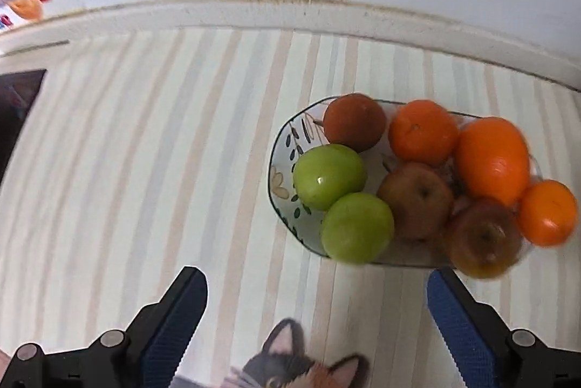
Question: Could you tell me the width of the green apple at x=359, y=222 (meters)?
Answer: 0.049 m.

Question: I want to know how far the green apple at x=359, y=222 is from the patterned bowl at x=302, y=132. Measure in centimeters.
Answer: 12.0 cm.

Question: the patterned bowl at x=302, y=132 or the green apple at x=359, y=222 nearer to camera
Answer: The green apple.

